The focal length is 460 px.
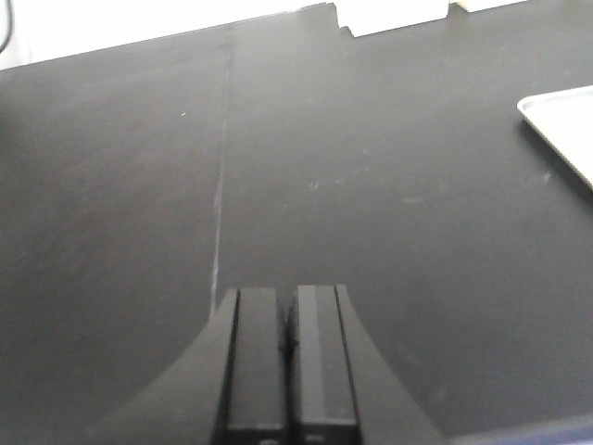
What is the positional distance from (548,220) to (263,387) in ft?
0.927

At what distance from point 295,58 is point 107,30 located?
38.6 cm

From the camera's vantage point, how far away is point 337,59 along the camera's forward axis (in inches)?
22.66

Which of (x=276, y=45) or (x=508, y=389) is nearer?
(x=508, y=389)

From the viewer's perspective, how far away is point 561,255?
11.00 inches

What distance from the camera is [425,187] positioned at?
350 millimetres

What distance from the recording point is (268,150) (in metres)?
0.434

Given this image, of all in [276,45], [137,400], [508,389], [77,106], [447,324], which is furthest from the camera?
[276,45]

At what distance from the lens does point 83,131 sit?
544 millimetres

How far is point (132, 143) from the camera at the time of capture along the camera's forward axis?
0.497 metres

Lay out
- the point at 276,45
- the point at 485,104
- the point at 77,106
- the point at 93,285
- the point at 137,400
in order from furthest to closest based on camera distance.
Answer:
the point at 276,45 → the point at 77,106 → the point at 485,104 → the point at 93,285 → the point at 137,400

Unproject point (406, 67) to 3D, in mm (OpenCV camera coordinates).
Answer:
(135, -155, 522)

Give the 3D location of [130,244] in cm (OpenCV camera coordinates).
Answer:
(-12.3, 3.2, 36.0)

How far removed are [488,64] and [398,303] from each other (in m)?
0.337

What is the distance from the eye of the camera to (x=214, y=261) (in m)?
0.328

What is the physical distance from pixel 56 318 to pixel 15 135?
1.152ft

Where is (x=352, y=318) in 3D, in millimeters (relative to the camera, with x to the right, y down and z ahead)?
(14, 25, 101)

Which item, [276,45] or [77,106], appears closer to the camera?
[77,106]

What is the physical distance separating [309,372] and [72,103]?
2.088ft

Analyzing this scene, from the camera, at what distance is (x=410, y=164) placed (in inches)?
14.83

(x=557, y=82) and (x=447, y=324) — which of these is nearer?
(x=447, y=324)

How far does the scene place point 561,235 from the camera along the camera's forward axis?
291mm

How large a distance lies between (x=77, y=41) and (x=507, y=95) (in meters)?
0.702
